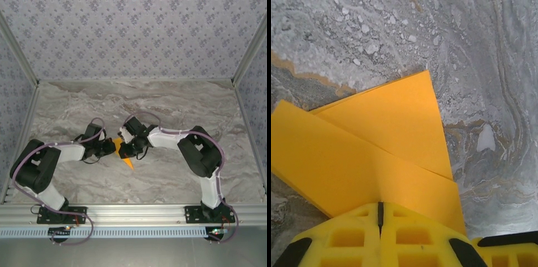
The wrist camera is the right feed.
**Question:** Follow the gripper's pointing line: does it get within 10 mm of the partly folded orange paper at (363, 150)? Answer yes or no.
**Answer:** no

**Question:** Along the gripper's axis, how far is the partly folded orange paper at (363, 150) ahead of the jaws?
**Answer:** approx. 0.5 cm

